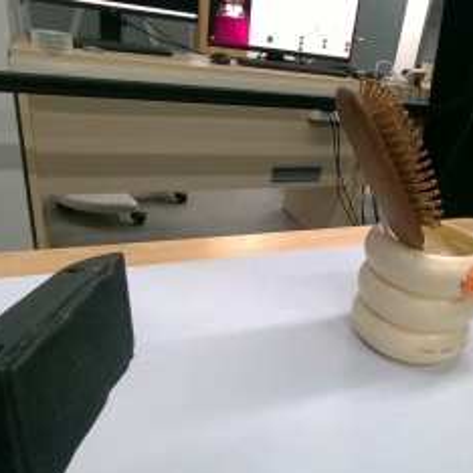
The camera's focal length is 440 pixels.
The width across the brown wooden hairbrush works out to 4.3 centimetres.
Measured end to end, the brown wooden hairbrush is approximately 10.9 centimetres.
